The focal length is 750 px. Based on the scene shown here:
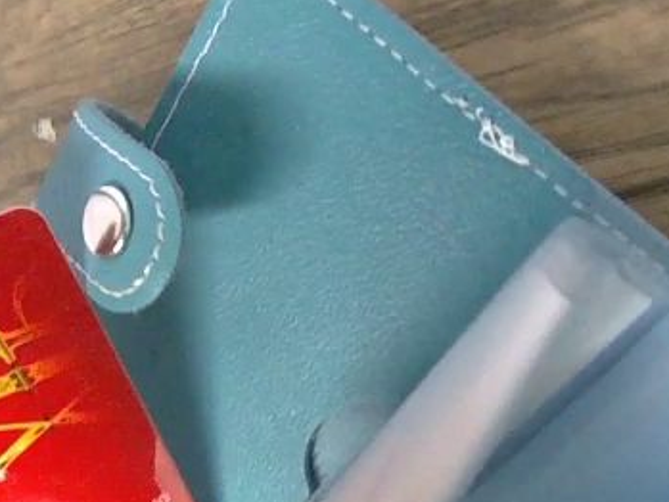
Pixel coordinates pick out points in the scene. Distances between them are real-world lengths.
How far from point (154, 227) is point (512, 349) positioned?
4.6cm

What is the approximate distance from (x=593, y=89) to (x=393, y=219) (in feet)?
0.11

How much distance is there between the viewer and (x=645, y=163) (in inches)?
3.97

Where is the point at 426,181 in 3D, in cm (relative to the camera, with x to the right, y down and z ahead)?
(1.2, -0.9, 9.9)

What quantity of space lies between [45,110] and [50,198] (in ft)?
0.18

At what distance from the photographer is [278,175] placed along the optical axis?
112mm

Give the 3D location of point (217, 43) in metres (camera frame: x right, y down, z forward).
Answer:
(-0.018, -0.031, 0.116)

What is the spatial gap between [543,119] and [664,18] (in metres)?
0.02

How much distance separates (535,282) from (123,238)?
0.05 m

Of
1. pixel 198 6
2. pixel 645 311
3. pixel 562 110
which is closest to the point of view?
pixel 645 311

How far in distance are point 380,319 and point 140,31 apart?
0.257 feet

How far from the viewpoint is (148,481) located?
11.4 centimetres

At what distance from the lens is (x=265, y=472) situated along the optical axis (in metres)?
0.12

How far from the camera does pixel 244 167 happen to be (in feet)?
0.38

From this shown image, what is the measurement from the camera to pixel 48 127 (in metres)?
0.16

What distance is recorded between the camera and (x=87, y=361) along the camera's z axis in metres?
0.10

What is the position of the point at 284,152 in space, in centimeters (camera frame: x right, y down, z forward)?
(-0.7, -1.4, 11.2)

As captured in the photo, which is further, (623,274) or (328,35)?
(328,35)

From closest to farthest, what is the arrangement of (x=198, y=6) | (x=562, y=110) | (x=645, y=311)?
(x=645, y=311)
(x=562, y=110)
(x=198, y=6)

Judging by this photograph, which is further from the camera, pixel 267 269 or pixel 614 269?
pixel 267 269

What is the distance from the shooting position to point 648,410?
0.09 meters

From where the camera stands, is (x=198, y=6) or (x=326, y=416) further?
(x=198, y=6)

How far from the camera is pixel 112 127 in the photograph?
0.333ft
